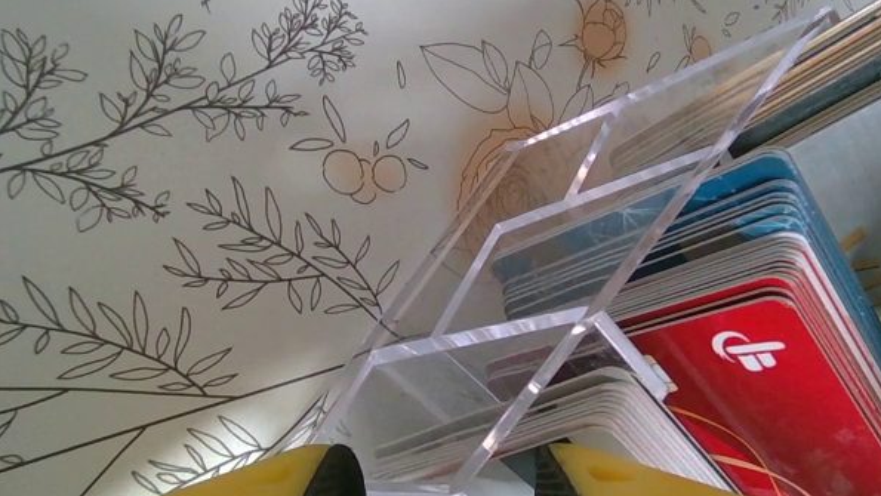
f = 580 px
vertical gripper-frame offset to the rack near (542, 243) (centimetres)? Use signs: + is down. -2.7
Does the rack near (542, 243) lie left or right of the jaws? right
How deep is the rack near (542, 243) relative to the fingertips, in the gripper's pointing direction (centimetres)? 3.1
